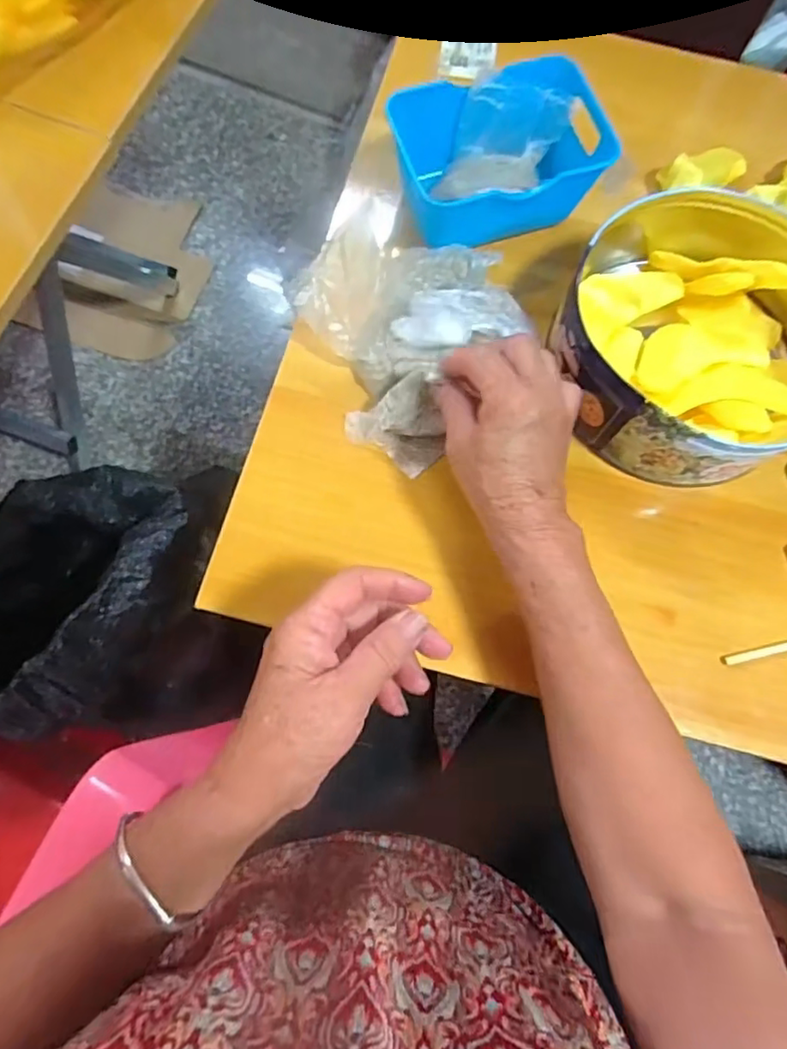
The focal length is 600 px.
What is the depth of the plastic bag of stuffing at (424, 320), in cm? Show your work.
Edges: (490, 253), (357, 442)
Actual span ~ 15.9 cm
Span in the image = sqrt((490 - 357)**2 + (442 - 253)**2) = 231 px
Depth = focal length * actual span / span in the image = 600 * 15.9 / 231 = 41.3 cm
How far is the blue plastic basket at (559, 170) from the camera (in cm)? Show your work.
Edges: (400, 179), (613, 127)
Actual span ~ 16.6 cm
Span in the image = sqrt((613 - 400)**2 + (179 - 127)**2) = 219 px
Depth = focal length * actual span / span in the image = 600 * 16.6 / 219 = 45.5 cm
